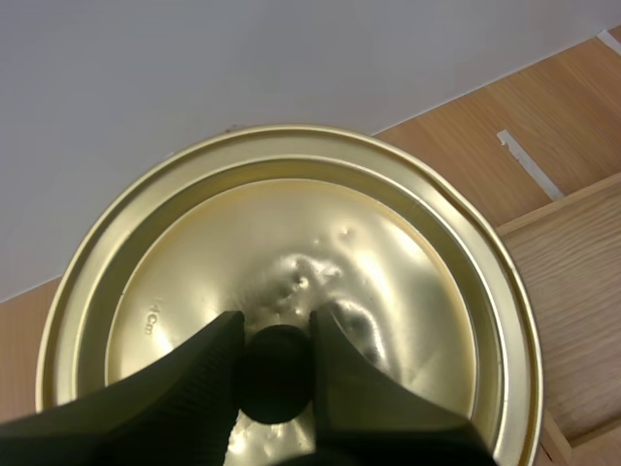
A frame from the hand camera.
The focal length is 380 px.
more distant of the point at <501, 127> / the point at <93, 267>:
the point at <501, 127>
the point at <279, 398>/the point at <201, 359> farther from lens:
the point at <279, 398>
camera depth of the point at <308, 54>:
27.1 cm
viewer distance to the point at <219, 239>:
14.4 cm
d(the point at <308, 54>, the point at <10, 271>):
31.9 cm
